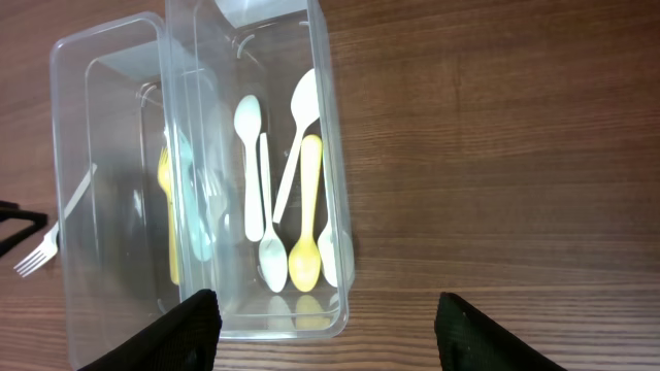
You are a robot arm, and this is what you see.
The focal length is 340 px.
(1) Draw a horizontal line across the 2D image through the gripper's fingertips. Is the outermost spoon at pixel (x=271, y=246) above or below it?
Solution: The outermost spoon at pixel (x=271, y=246) appears above the gripper's fingertips in the 2D image.
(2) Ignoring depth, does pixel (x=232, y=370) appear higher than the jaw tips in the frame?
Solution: No.
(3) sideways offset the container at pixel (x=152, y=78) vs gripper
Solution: Approximately 21.1 cm to the left.
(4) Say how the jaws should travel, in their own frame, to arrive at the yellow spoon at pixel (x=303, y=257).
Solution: It's 2.5 cm to the left, 13.6 cm down and 20.5 cm forward.
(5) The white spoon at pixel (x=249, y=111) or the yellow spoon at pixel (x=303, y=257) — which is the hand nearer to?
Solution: Pretty sure it's the yellow spoon.
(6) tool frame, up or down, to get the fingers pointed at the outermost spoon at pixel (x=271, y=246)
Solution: It's down.
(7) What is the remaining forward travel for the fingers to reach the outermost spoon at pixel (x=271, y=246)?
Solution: 22.1 cm more.
